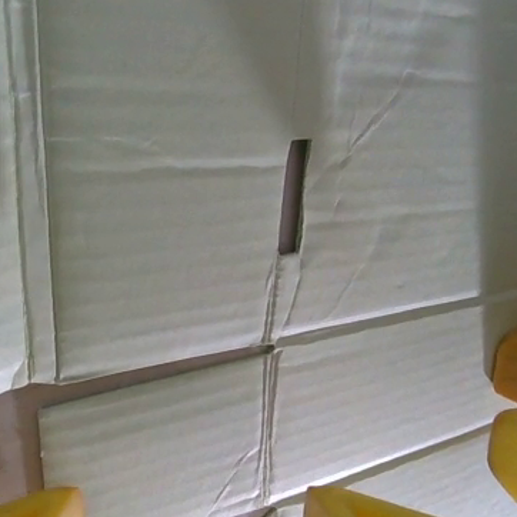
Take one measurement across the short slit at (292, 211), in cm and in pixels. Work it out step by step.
Physical size: about 2.0 cm
Endpoints: (288, 254), (299, 140)
Apparent size = sqrt((299 - 288)^2 + (254 - 140)^2) = 115 px
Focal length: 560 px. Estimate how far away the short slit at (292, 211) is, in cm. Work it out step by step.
Distance = focal length * physical size / apparent size = 560 * 2.0 / 115 = 9.7 cm
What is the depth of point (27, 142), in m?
0.075
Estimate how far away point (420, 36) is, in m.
0.101
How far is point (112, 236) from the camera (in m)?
0.085
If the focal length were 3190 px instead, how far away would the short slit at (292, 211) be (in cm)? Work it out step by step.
Distance = focal length * physical size / apparent size = 3190 * 2.0 / 115 = 55.5 cm
